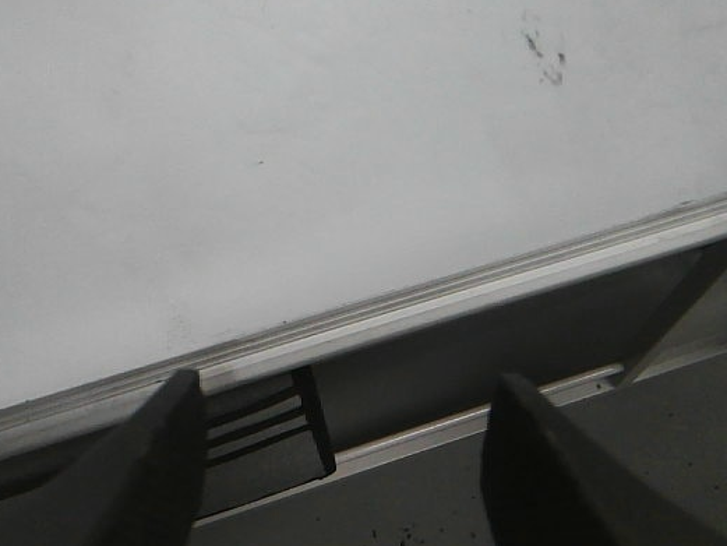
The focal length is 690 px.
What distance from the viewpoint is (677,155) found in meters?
0.287

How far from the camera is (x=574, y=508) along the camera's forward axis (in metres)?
0.082

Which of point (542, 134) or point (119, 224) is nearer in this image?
point (119, 224)

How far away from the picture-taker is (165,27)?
0.216 meters

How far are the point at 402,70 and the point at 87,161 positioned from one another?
0.113 metres

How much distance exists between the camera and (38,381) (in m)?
0.259

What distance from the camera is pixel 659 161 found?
0.938ft

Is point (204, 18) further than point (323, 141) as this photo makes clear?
No

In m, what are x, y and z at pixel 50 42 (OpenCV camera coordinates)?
(-0.097, -0.072, 0.210)

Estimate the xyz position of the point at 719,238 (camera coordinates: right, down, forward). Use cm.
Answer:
(15.3, -1.5, 30.2)

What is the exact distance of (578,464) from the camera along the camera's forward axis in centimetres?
8.7

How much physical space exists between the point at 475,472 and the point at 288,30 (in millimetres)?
956

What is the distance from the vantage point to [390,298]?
0.283 m

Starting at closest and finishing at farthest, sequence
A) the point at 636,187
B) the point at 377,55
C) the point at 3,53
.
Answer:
the point at 3,53 < the point at 377,55 < the point at 636,187

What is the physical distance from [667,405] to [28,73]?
3.679ft

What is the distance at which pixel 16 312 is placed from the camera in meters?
0.245

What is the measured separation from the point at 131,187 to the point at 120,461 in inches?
6.65

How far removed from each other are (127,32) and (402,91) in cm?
9.5

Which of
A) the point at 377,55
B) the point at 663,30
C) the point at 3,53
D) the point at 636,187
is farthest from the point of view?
the point at 636,187

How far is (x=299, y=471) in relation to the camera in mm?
592

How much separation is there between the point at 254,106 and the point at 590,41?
128mm

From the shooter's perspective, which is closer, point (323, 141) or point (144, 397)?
point (323, 141)

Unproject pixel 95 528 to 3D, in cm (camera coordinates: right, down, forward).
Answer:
(-2.6, 2.5, 7.0)
